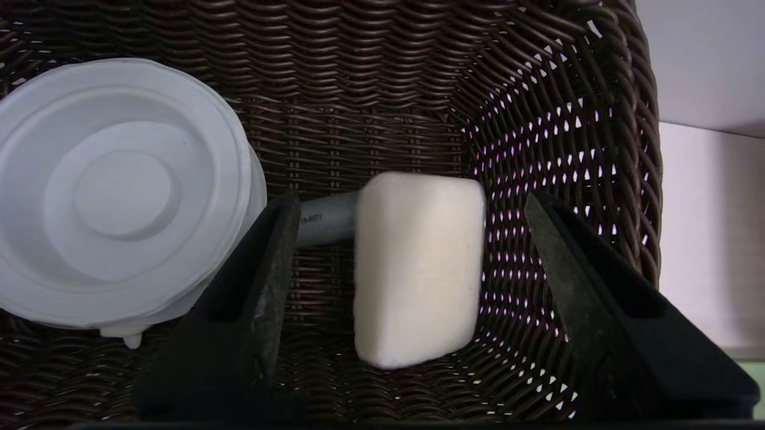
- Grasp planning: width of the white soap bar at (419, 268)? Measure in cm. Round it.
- ~6 cm
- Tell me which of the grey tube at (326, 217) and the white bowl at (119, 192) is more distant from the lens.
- the grey tube
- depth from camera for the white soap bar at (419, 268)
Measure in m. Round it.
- ~0.17 m
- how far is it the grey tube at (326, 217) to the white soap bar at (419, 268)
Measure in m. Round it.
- ~0.06 m
